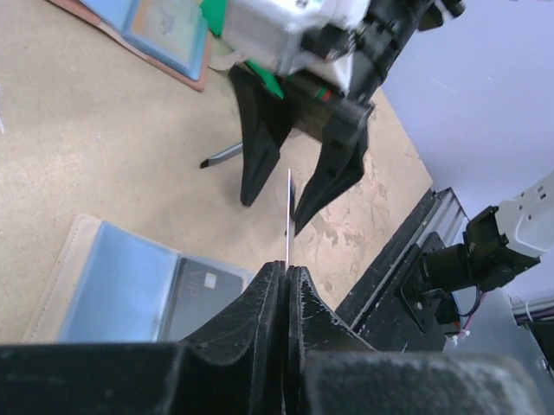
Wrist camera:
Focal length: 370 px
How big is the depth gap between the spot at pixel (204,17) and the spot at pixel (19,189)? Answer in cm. by 17.4 cm
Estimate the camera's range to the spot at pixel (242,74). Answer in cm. 24.0 cm, roughly.
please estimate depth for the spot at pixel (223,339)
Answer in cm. Estimated at 7.6 cm.
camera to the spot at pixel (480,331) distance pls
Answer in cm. It's roughly 59.8 cm from the lens.
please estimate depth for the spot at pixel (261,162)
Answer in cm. The camera is 29.5 cm from the spot at pixel (261,162).
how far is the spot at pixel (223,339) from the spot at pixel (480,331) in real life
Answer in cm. Approximately 65.9 cm.
